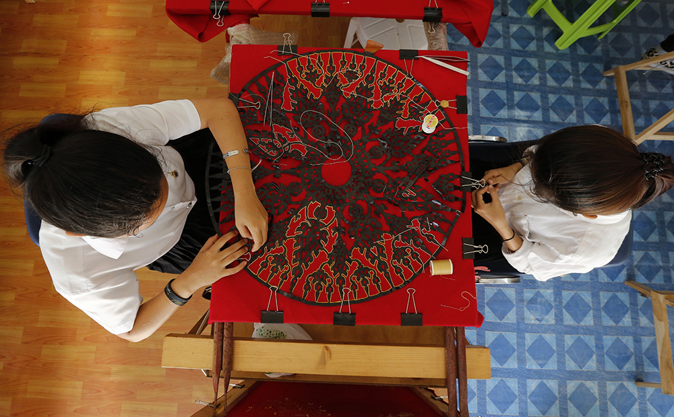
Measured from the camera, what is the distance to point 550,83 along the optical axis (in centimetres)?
220

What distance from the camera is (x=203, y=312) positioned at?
1921 millimetres

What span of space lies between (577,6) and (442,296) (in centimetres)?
237

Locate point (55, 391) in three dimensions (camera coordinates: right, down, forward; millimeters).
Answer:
(-1494, 970, 1836)

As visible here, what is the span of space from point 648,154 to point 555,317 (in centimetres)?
134

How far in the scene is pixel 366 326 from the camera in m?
1.39

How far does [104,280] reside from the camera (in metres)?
1.01

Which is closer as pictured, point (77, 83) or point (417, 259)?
point (417, 259)

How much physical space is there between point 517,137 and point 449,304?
59.4 inches

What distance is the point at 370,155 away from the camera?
112cm

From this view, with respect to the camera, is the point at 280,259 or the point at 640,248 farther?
the point at 640,248

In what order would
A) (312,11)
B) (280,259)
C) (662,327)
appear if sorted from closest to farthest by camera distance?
(280,259) → (312,11) → (662,327)

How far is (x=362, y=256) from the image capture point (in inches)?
41.8

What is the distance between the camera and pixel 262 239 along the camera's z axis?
1.05 metres

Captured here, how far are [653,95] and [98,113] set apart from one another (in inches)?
118

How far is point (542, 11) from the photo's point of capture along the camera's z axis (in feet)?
7.43

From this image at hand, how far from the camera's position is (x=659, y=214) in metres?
2.06

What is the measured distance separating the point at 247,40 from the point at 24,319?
1.92m

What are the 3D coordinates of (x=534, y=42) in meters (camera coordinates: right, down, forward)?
(1.28, -1.07, 2.24)

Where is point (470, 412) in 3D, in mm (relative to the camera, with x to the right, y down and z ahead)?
(731, 1121, 1898)

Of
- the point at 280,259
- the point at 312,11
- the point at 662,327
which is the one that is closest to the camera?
the point at 280,259

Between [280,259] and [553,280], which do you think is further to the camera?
[553,280]

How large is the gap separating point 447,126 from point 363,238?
0.47 meters
